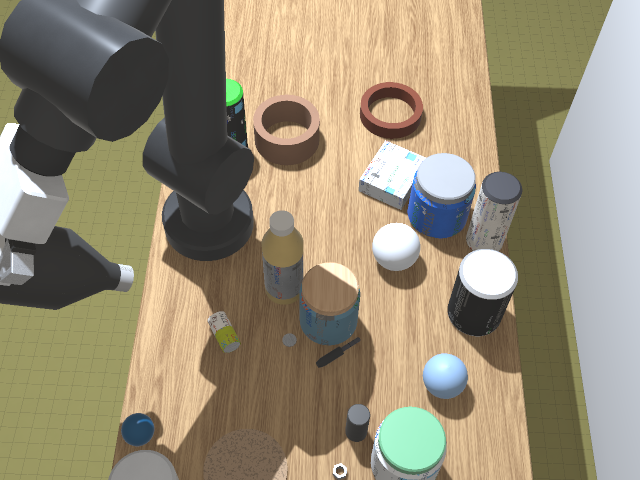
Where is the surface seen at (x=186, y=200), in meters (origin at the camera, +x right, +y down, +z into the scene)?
(-0.177, -0.052, 1.093)

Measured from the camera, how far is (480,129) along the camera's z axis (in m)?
1.31

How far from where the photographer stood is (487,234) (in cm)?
113.0

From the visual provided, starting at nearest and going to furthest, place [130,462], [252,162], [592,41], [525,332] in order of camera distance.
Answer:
[130,462] → [252,162] → [525,332] → [592,41]

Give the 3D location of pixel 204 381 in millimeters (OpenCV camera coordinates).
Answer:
(-149, 183, 1065)

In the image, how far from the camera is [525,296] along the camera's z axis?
203.7 cm

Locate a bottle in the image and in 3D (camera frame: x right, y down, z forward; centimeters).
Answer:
[282, 259], at (-4.7, 2.4, 103.2)

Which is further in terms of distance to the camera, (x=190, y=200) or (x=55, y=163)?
(x=190, y=200)

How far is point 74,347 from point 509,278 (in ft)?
4.07

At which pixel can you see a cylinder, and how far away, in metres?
(357, 422), 0.978 metres

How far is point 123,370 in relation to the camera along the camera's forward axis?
191.1 cm

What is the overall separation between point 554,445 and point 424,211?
3.031ft

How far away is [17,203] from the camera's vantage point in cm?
73.5

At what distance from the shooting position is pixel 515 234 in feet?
7.01

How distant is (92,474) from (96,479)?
0.58 inches

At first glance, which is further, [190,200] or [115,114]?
[190,200]

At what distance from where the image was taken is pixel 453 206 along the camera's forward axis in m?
1.12

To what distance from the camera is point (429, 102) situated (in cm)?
133.7

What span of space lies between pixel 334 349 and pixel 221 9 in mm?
457
